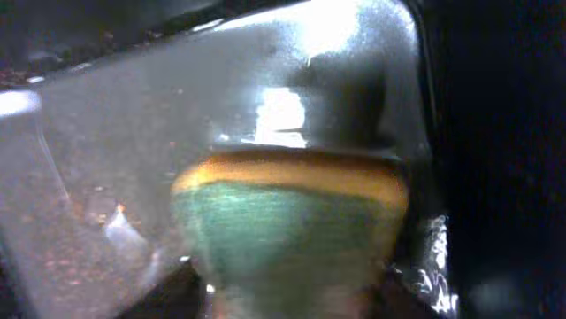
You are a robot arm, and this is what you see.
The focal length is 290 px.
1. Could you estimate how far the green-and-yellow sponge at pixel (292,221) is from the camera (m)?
roughly 0.068 metres
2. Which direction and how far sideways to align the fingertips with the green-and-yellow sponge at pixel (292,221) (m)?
0.003 metres to the right
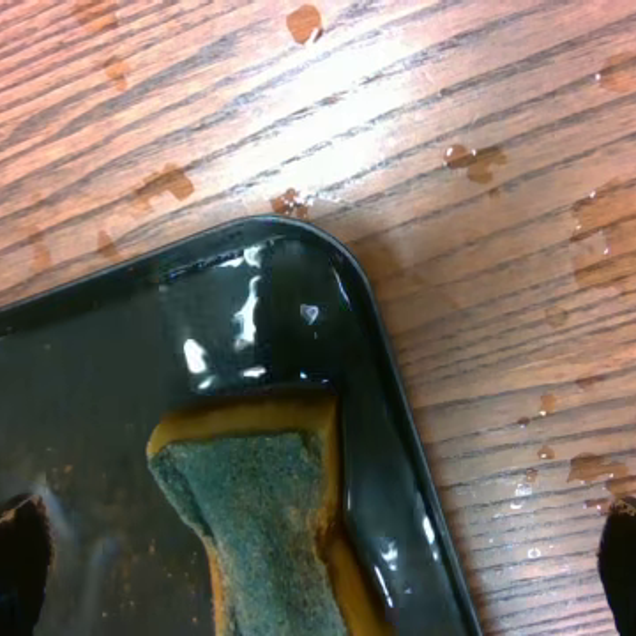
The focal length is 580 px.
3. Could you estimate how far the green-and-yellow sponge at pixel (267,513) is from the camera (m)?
roughly 0.160 metres
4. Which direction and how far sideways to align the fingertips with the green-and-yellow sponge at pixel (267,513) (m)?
0.016 metres to the left
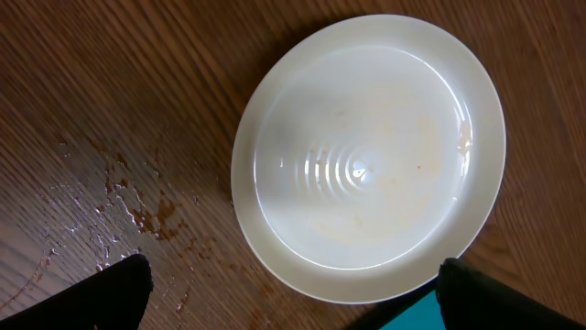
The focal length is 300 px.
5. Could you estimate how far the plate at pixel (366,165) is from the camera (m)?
roughly 0.216 metres
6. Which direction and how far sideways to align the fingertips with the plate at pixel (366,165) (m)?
0.053 metres to the right
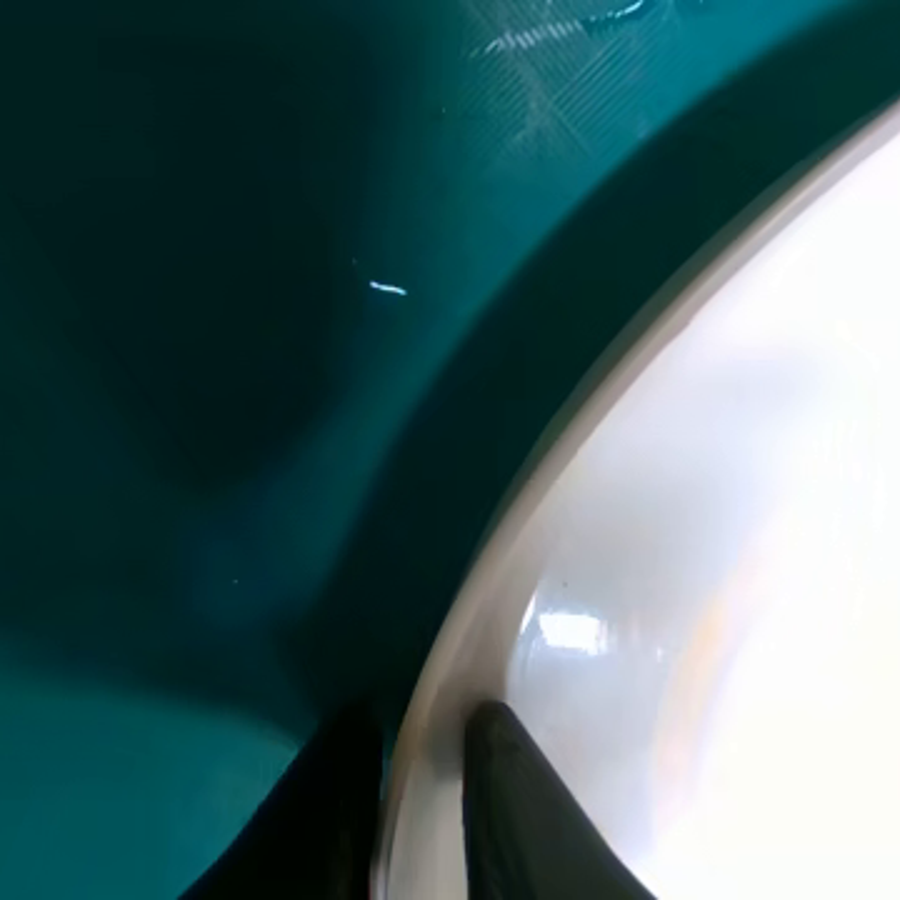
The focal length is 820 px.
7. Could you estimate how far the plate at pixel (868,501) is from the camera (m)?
roughly 0.087 metres
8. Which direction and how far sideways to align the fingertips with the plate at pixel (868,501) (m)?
0.049 metres to the right
